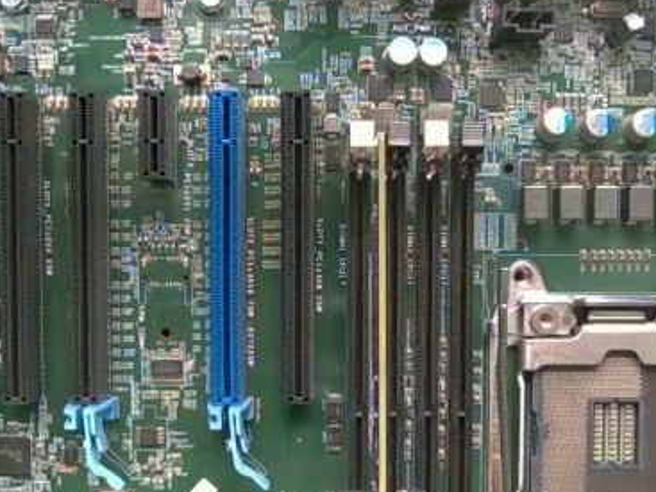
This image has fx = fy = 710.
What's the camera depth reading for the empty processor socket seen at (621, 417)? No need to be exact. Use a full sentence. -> In this image, the depth of the empty processor socket seen at (621, 417) is roughly 208 millimeters.
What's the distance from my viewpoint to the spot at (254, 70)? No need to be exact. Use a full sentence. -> The distance between the lens and the spot at (254, 70) is 212 millimeters.
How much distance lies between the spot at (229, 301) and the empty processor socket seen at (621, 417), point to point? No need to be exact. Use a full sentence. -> In the real scene, the spot at (229, 301) and the empty processor socket seen at (621, 417) are separated by 122 millimeters, point to point.
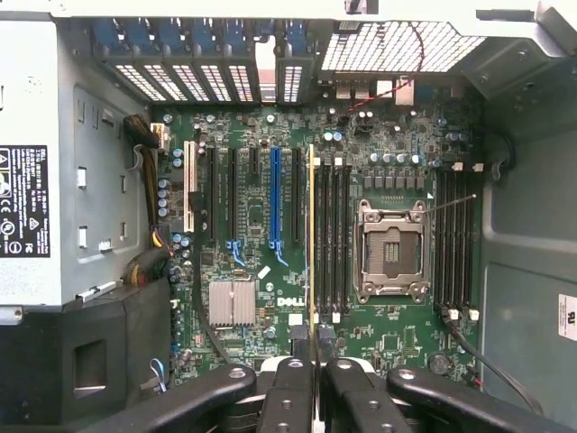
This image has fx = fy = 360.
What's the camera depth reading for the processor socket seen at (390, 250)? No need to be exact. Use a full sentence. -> In this image, the depth of the processor socket seen at (390, 250) is roughly 352 millimeters.
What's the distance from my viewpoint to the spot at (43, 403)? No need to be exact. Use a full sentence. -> The distance between the lens and the spot at (43, 403) is 203 millimeters.
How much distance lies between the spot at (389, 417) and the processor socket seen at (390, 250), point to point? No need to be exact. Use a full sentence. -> In the real scene, the spot at (389, 417) and the processor socket seen at (390, 250) are separated by 287 millimeters, point to point.
